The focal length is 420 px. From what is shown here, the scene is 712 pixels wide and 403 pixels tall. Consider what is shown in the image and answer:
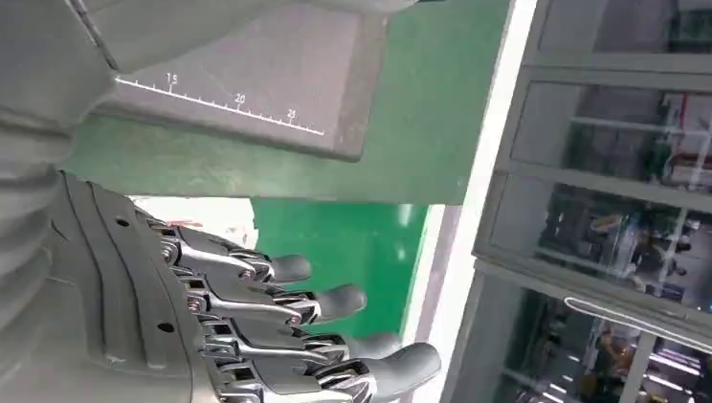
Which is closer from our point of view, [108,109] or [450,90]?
[108,109]

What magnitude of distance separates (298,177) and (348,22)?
138 mm

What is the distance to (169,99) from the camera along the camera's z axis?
0.237m

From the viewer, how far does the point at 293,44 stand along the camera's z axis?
0.972 feet

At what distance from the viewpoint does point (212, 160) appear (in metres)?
0.308

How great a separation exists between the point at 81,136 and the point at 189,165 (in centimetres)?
7.2

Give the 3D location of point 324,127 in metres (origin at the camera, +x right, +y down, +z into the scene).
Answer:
(-0.026, -0.060, 0.342)

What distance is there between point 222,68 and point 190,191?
95 millimetres

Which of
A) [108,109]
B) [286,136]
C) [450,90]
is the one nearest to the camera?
[108,109]

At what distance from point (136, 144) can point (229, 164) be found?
0.072 m

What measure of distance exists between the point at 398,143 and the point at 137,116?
1.017 feet

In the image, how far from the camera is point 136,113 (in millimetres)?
228

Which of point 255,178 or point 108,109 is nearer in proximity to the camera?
point 108,109

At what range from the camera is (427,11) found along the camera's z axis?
469 mm

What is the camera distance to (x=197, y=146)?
0.297 meters

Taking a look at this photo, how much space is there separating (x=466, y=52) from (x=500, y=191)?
183.7cm

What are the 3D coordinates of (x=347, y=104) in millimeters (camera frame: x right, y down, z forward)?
(-7, -83, 357)

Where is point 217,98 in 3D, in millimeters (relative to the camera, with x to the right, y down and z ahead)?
(-88, -65, 260)

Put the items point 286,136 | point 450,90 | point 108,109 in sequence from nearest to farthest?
point 108,109 → point 286,136 → point 450,90

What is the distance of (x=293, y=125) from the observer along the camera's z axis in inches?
12.39

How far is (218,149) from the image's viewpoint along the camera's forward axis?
310 mm

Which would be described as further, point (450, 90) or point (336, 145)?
point (450, 90)

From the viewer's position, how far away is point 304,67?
0.310m
